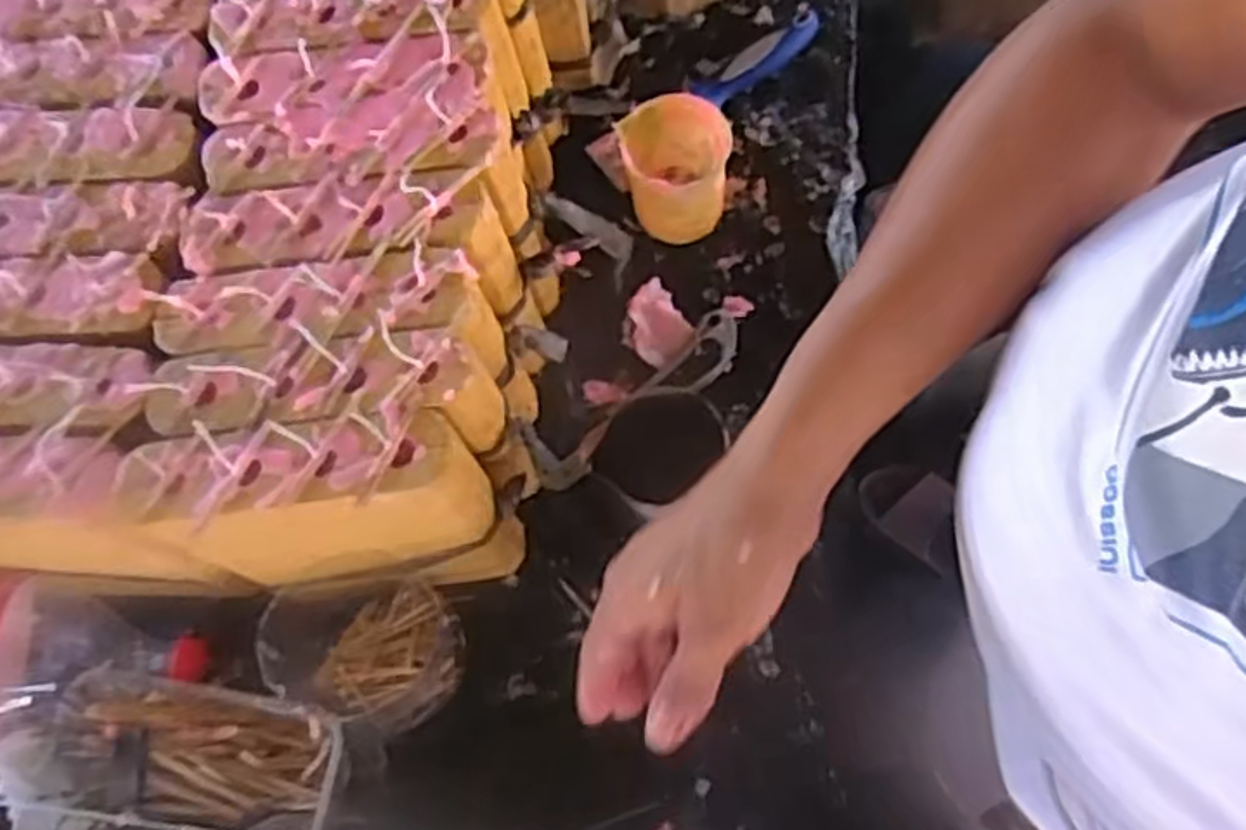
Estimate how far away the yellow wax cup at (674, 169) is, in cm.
73.3
